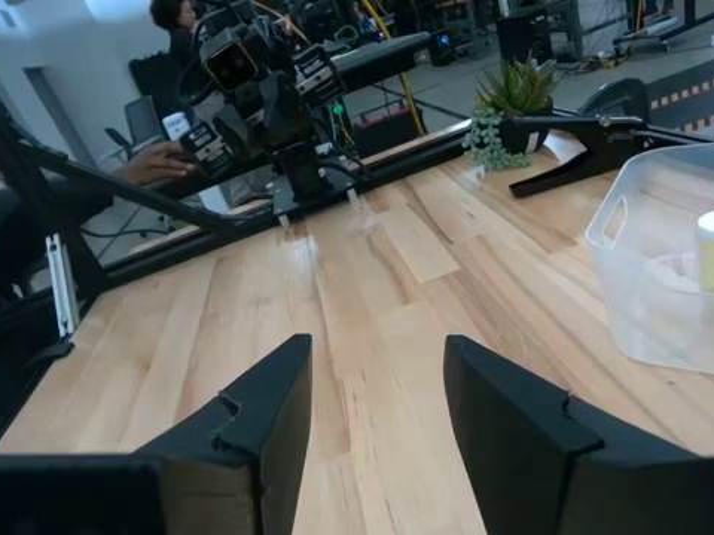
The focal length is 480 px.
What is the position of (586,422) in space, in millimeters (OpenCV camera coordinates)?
(32, 21, 67)

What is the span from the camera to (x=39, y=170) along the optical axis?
2.055ft

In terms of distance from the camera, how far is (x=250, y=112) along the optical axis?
1.716 ft

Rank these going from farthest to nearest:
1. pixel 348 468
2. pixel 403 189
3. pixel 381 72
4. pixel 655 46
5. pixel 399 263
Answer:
pixel 655 46 > pixel 381 72 > pixel 403 189 > pixel 399 263 > pixel 348 468

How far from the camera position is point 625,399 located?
262 mm

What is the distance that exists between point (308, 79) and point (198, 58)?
119 millimetres

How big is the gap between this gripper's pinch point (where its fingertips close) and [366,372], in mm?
255

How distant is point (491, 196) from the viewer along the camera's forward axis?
56.5 centimetres

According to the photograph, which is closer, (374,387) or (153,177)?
(374,387)

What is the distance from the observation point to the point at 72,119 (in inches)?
158.95

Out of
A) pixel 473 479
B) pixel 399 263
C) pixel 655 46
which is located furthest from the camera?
pixel 655 46

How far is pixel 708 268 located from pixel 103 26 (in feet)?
15.406

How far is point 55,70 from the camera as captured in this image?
3.876 m

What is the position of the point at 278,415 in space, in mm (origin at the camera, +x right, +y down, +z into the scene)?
(-11, 21, 69)

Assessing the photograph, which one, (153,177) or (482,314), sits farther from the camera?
(153,177)

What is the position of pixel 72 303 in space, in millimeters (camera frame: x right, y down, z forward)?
(-387, 50, 639)

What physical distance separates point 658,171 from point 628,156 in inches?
6.83

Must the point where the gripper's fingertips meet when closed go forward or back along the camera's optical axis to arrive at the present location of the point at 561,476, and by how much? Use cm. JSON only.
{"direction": "back", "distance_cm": 4.7}

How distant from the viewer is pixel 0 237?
702 millimetres

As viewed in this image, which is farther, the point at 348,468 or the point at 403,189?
the point at 403,189

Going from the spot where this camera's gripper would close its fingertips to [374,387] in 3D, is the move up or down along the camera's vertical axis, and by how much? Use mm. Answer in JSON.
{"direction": "down", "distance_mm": 65}

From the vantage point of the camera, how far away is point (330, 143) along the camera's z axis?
0.722 metres

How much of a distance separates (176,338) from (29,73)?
4.460m

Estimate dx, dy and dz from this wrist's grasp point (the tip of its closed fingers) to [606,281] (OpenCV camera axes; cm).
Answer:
(13.9, -1.1, 17.6)

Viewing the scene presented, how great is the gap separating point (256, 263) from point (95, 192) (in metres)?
0.287

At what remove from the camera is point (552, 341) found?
0.324 m

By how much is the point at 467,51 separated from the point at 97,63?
3357 mm
